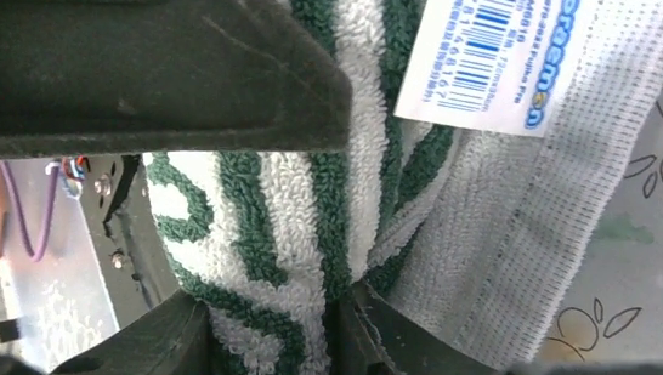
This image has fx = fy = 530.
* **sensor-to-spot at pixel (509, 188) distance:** 0.120 meters
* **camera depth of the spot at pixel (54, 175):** 0.442 meters
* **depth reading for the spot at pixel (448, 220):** 0.124 meters
